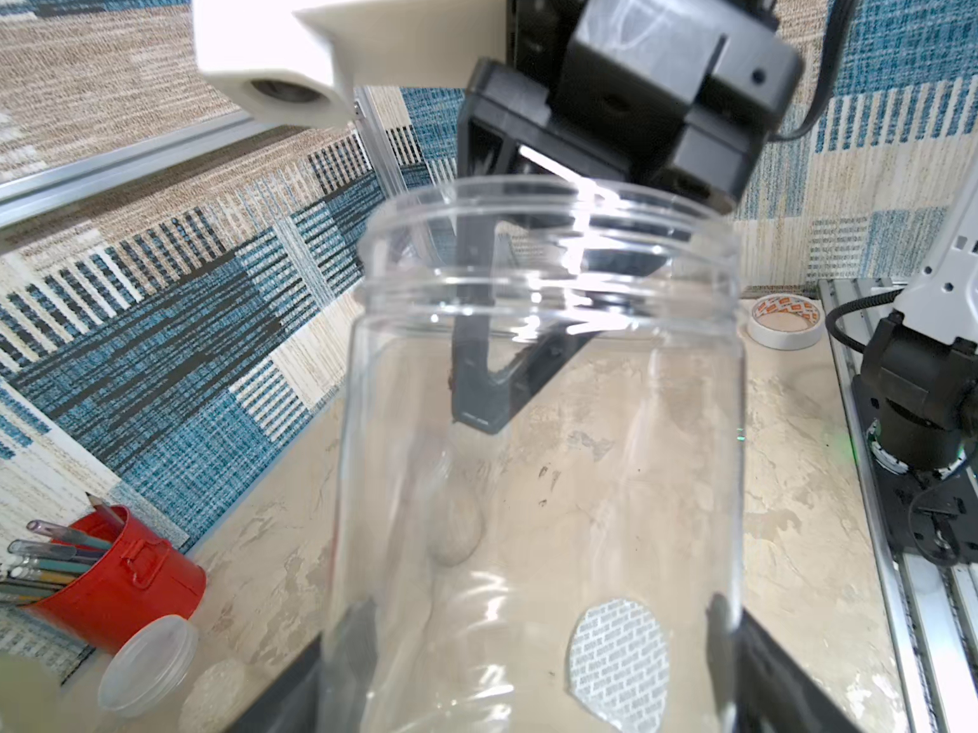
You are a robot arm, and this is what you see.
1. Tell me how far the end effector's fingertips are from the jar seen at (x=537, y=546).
That's about 4.1 centimetres.
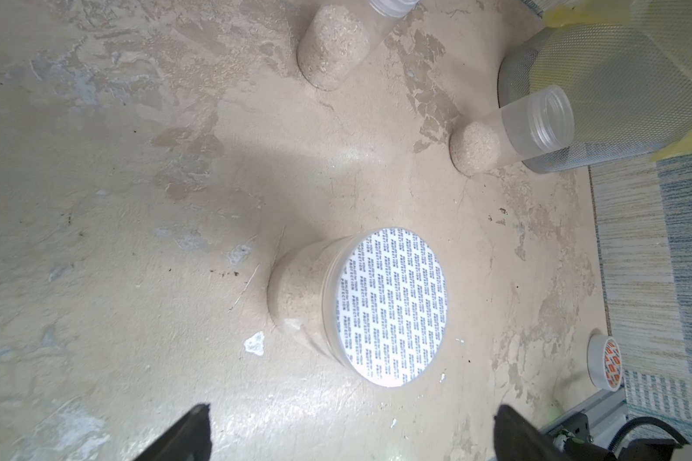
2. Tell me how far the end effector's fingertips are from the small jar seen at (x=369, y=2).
That's about 22.8 centimetres.
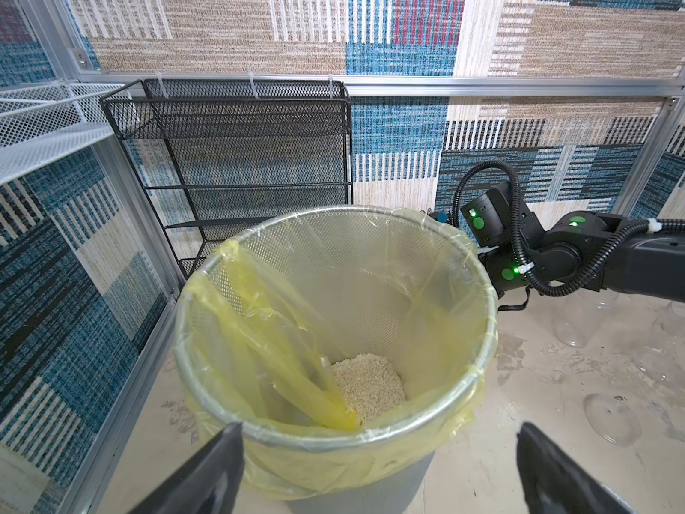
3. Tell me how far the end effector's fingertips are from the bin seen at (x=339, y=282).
That's about 30.0 centimetres.
